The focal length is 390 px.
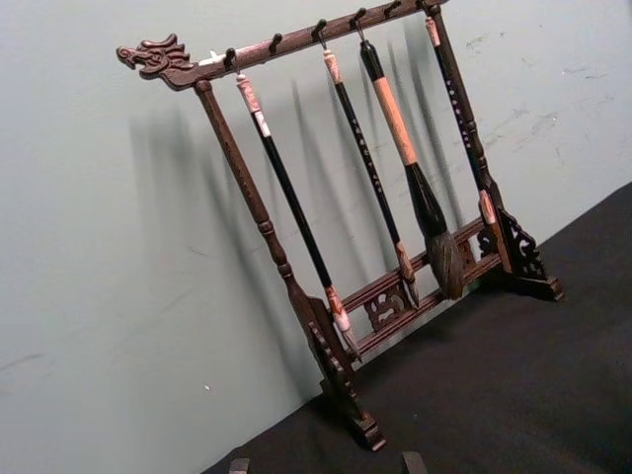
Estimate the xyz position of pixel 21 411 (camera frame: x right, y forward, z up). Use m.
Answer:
(-0.315, 0.410, -0.192)

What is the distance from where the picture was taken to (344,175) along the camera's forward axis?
1.659ft

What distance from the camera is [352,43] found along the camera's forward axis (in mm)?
493

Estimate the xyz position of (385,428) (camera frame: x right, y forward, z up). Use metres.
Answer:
(0.072, 0.410, -0.209)

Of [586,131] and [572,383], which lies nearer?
[572,383]

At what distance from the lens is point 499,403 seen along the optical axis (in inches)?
15.50

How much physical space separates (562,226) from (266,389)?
0.527 meters

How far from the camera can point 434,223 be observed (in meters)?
0.420

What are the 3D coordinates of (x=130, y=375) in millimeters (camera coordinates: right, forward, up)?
(-213, 441, -165)

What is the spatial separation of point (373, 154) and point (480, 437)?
0.345 metres

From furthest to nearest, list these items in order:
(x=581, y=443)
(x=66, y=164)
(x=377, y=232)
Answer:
(x=377, y=232) > (x=66, y=164) > (x=581, y=443)

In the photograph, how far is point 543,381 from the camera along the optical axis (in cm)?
39.7

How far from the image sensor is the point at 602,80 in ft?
2.104

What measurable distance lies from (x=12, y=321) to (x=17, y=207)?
0.119 meters

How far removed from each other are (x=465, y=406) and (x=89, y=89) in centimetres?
52.5

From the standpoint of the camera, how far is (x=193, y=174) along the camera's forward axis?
1.486ft

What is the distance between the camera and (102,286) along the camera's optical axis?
0.429m

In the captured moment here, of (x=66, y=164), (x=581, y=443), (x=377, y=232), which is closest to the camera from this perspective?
(x=581, y=443)

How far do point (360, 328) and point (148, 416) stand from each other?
0.885ft

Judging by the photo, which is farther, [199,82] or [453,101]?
[453,101]

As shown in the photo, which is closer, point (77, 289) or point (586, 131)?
point (77, 289)

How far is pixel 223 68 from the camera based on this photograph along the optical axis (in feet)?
1.144

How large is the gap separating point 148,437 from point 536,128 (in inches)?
27.14
